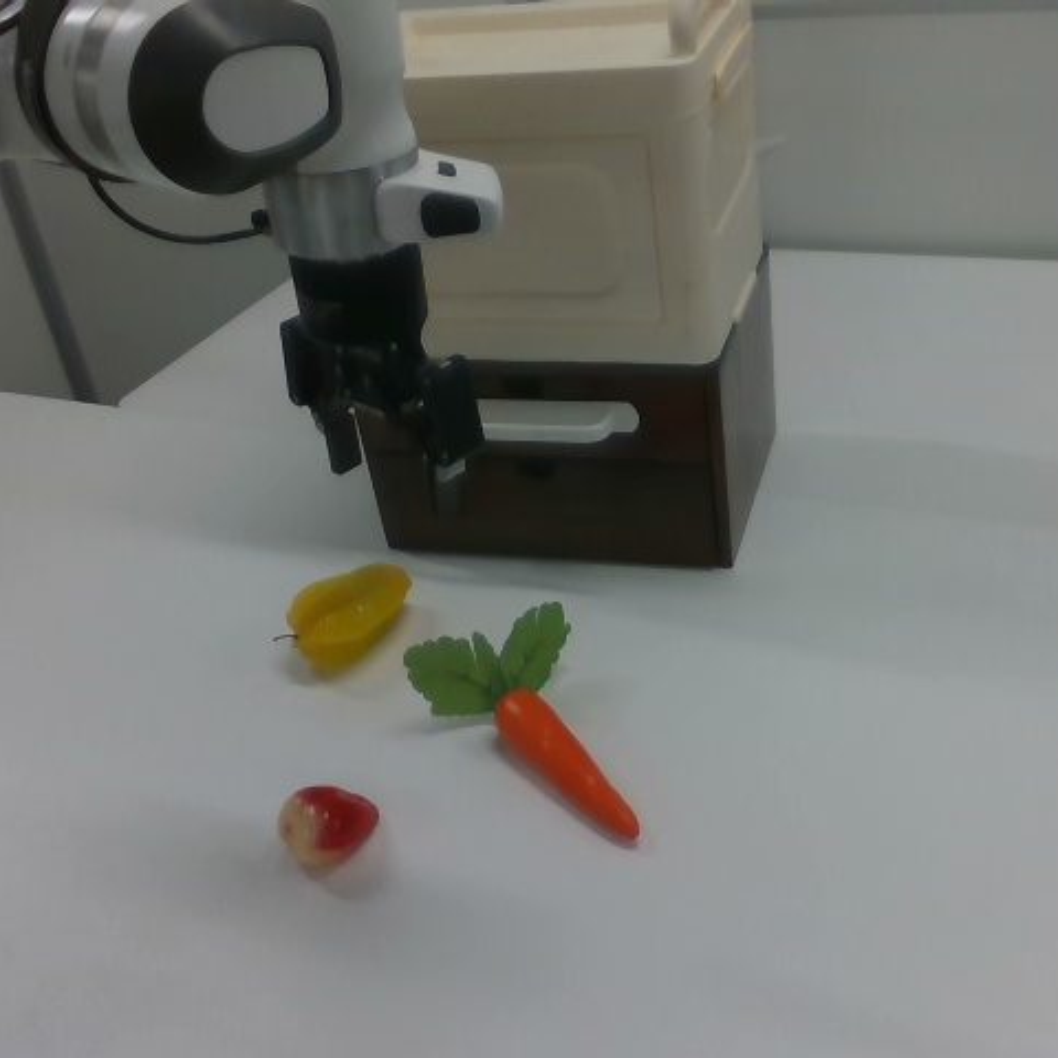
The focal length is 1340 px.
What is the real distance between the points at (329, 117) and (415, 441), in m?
0.203
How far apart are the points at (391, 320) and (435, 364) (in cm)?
3.5
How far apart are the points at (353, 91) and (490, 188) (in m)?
0.091
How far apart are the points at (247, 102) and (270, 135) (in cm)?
1.9
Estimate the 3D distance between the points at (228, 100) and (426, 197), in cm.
13.4
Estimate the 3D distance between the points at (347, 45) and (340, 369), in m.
0.196
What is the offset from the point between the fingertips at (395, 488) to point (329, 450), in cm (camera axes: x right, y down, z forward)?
-4.4, -2.5, 1.2
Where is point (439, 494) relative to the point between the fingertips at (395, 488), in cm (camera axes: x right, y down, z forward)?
3.2, 0.5, -4.1
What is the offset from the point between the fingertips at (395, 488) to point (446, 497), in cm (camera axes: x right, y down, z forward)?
3.6, 0.7, -4.5
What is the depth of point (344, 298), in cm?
74.8
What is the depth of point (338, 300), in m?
0.749
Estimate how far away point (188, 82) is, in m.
0.609
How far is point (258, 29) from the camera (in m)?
0.625
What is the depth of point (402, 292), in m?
0.759
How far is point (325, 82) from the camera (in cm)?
65.6
